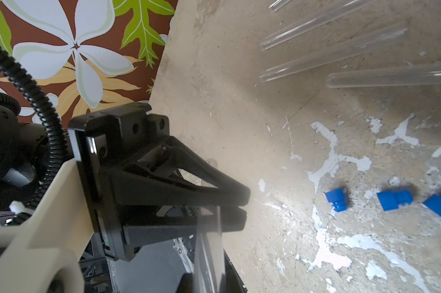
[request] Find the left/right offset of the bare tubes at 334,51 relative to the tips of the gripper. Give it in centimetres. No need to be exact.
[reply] right: 13
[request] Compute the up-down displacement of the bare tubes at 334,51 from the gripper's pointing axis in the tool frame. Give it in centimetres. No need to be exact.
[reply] up: 10
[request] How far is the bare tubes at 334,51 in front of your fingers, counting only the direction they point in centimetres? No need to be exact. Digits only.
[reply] 18
